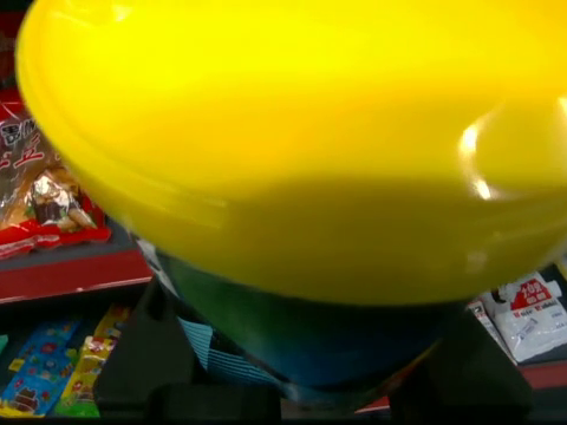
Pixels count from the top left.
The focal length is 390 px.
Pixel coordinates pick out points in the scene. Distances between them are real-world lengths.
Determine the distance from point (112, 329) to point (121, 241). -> About 500 millimeters
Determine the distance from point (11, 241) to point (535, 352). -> About 856 millimeters
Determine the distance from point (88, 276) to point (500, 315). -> About 716 millimeters
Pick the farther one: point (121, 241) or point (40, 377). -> Point (40, 377)
